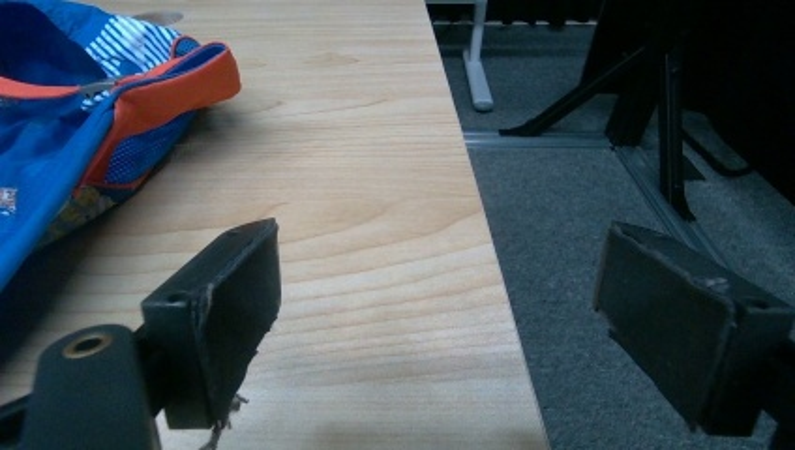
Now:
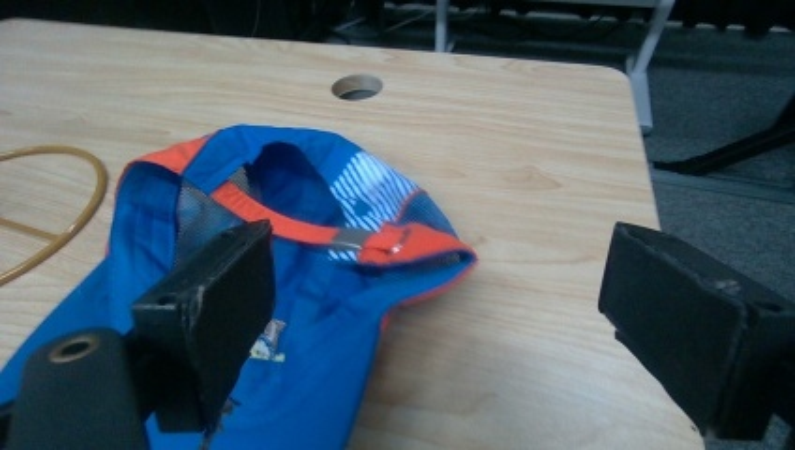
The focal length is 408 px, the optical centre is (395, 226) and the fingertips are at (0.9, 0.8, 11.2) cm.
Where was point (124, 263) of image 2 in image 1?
out of view
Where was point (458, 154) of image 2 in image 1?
[260, 52]
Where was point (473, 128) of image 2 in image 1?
[276, 35]
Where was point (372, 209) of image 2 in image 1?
[141, 68]
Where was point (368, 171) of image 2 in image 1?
[128, 26]
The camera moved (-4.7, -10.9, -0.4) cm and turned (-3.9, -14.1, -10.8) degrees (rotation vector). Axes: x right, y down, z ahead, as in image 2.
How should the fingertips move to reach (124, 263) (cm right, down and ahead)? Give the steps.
Same point in image 1: out of view, so can't triangulate
Depth by eye ≈ 21.5 cm
Right of the camera = (x − centre x) × depth ÷ focal length = (124 − 395) × 21.5 ÷ 408 = -14.3 cm
Down from the camera = (y − centre y) × depth ÷ focal length = (263 − 226) × 21.5 ÷ 408 = 1.9 cm
From the fingertips = (right, down, depth) − fingertips = (-14.3, 1.9, 21.5) − (0.9, 0.8, 11.2) = (-15.2, 1.1, 10.3) cm
Would the fingertips close on that exact spot? no
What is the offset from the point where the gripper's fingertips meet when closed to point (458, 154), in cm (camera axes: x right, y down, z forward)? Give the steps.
Same point in image 1: (260, 52)
Lens distortion: small
Corrected for the turn = (260, 52) rotated by (3.9, 14.1, 10.8) degrees = (399, 13)
Parallax in y = 13 − 154 = -141 px
Pixels from centre = 13 − 226 = -213 px
Depth = (focal length × move down − pixels from centre × move ahead) ÷ parallax = (408 × (-10.9) − (-213) × (-0.4)) ÷ (-141) = (-4447.2 − 85.2) ÷ (-141) = -4532.4 ÷ (-141) = 32.1 cm
Right of the camera = (x − centre x) × depth ÷ focal length = (458 − 395) × 32.1 ÷ 408 = 5.0 cm
Down from the camera = (y − centre y) × depth ÷ focal length = (154 − 226) × 32.1 ÷ 408 = -5.7 cm
From the fingertips = (right, down, depth) − fingertips = (5.0, -5.7, 32.1) − (0.9, 0.8, 11.2) = (4.1, -6.5, 20.9) cm
Would the fingertips close on that exact spot? no
